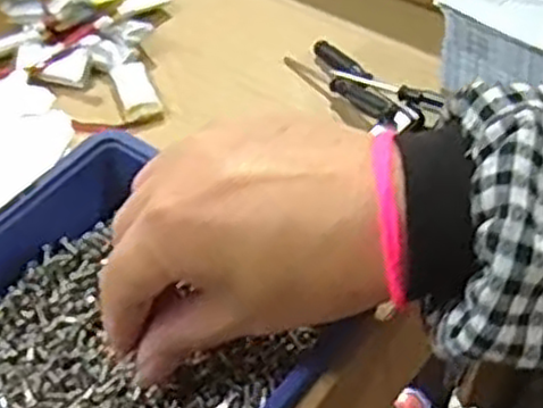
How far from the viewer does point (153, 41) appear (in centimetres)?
49.6

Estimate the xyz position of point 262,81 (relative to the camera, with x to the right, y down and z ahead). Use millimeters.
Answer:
(-4, -69, 466)

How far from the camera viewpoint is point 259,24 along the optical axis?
1.625 ft

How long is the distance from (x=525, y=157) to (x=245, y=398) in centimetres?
13.6

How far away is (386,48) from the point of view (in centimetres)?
46.8

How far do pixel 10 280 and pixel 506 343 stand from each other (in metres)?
0.201

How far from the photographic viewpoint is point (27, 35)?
48.5 centimetres

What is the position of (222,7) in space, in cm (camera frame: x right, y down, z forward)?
(-2.9, -12.0, 50.8)

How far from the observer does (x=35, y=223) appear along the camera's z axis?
0.339 m

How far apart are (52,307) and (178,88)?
0.584 ft

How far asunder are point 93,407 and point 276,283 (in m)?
0.100

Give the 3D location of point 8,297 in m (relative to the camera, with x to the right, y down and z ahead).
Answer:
(-0.098, 0.035, 0.330)

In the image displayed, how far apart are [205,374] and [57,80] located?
22.8cm

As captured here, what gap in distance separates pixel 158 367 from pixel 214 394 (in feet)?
0.082

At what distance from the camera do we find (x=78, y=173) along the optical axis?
0.347m

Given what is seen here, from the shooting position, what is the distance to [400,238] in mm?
229

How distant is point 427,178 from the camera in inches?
9.60

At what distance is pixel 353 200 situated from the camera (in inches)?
9.23
